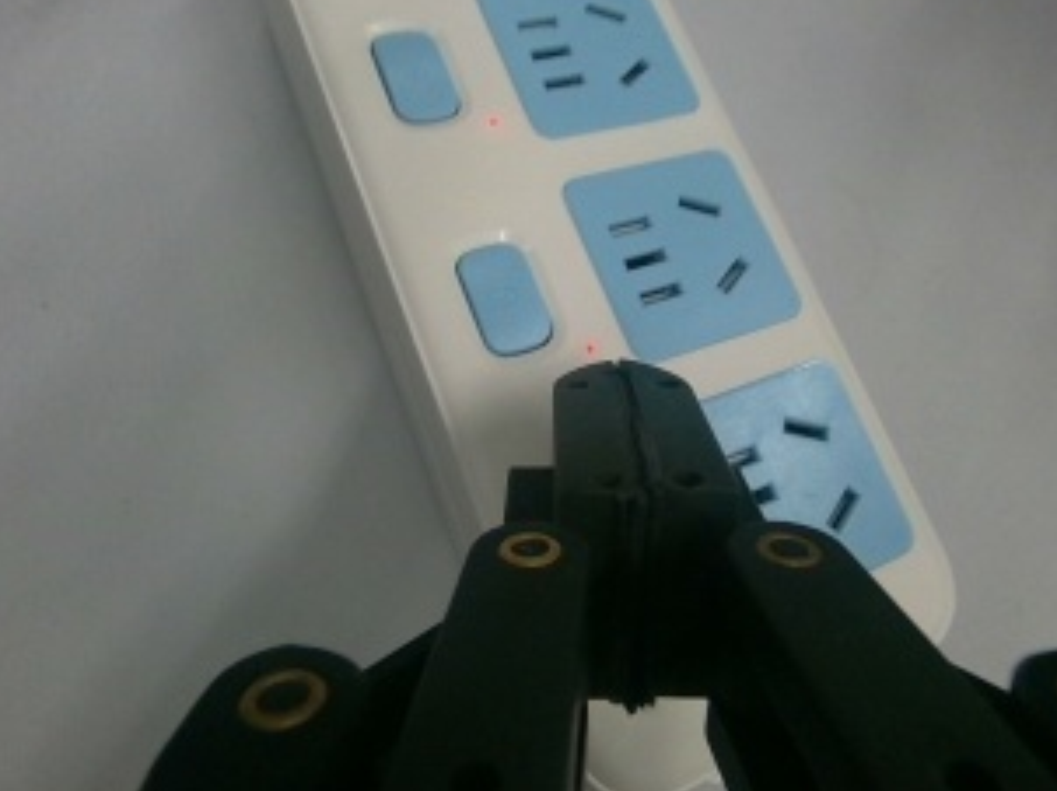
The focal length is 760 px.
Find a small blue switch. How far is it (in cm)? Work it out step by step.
Location: (502, 295)
Edges: (483, 246), (525, 350)
Apparent span = sqrt((525 - 483)^2 + (350 - 246)^2) = 112 px
Actual span ≈ 1.8 cm
Depth = focal length * actual span / apparent span = 760 * 1.8 / 112 = 12.2 cm
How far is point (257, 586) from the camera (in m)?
0.12
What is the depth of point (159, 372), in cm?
12.8
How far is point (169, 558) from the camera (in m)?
0.12
